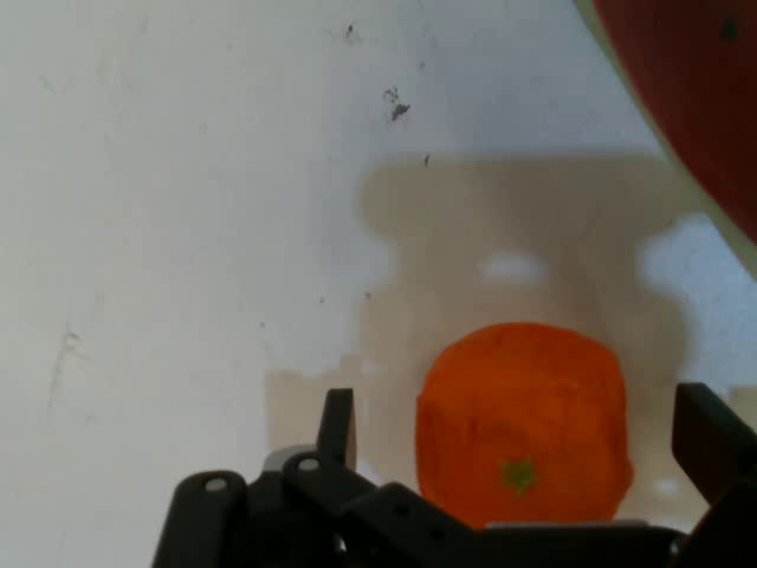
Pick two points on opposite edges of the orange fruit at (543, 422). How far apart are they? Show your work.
Real size ~ 5.4 cm
Edge pixels: (417, 429), (626, 418)
Apparent size = sqrt((626 - 417)**2 + (429 - 418)**2) = 209 px
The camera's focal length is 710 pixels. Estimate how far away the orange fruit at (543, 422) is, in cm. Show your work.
Distance = focal length * real size / apparent size = 710 * 5.4 / 209 = 18.3 cm
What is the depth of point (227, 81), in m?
0.250
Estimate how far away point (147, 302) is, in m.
0.267
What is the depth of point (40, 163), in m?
0.276
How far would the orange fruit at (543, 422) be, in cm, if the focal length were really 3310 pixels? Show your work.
Distance = focal length * real size / apparent size = 3310 * 5.4 / 209 = 85.5 cm
